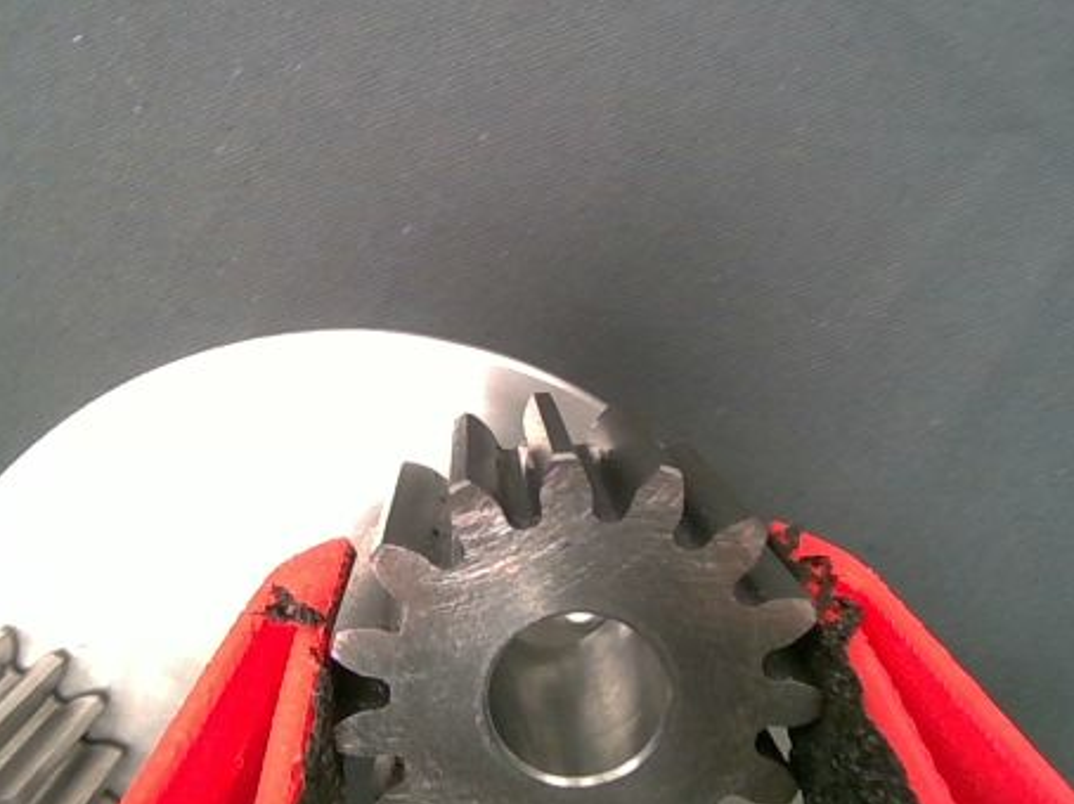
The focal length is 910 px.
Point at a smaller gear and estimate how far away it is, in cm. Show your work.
Position in the image: (576, 684)
Endpoints: (392, 607), (799, 724)
Size in pixels = √((799 - 392)² + (724 - 607)²) = 423 px
Real size ≈ 3.6 cm
Distance from the camera = focal length · real size / size in pixels = 910 · 3.6 / 423 = 7.7 cm
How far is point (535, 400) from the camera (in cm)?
10.5
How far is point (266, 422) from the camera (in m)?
0.124
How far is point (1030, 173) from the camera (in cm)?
13.1
